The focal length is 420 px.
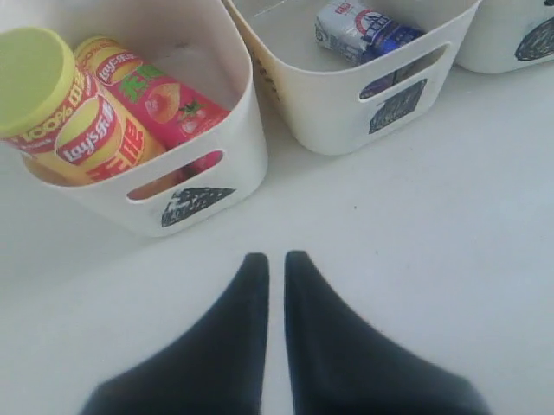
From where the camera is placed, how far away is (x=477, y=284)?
0.352 m

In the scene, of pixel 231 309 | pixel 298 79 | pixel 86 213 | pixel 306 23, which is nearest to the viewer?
pixel 231 309

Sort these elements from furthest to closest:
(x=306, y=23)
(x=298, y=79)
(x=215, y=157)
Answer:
(x=306, y=23)
(x=215, y=157)
(x=298, y=79)

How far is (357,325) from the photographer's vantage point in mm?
79

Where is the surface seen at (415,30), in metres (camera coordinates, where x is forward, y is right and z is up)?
(0.407, 0.133, 0.150)

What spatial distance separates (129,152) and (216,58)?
220 millimetres

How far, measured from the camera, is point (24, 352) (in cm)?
39.0

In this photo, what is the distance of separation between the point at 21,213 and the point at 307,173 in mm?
307

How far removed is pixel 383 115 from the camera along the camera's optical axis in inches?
14.57

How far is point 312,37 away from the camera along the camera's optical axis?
494 millimetres

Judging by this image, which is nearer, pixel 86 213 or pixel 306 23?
pixel 86 213

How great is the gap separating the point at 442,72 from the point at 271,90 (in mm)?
150

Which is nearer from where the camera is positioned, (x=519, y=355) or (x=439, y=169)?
(x=519, y=355)

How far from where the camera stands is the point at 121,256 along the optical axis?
1.366ft

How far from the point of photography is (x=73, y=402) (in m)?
0.364

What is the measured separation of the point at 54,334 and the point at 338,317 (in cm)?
39.3

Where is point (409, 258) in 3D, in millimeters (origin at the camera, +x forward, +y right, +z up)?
(370, 115, -61)

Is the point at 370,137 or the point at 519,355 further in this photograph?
the point at 370,137

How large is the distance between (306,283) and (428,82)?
0.306 meters

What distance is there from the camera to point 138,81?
41.3cm

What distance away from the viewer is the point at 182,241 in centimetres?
41.2

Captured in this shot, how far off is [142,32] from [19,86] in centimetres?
27.3

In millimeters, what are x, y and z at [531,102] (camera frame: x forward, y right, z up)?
(415, 247, 83)
